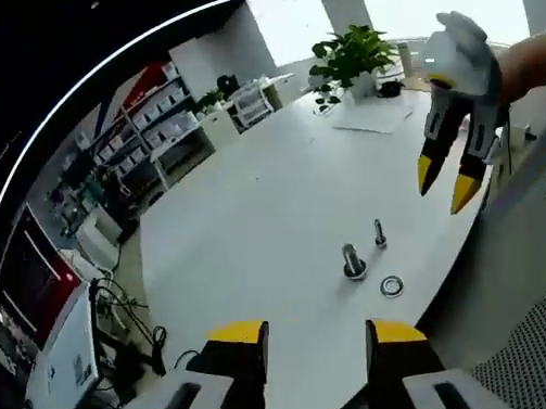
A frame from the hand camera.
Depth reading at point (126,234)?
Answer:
about 343.6 cm
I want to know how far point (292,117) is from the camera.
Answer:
about 110.0 cm
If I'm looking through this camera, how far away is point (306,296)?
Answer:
about 34.5 cm
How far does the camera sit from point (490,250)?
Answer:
about 22.7 cm
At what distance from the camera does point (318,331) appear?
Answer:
about 29.0 cm
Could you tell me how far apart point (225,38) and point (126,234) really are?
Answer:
about 490.7 cm
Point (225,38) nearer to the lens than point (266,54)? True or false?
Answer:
false
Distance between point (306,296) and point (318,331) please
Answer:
about 6.6 cm
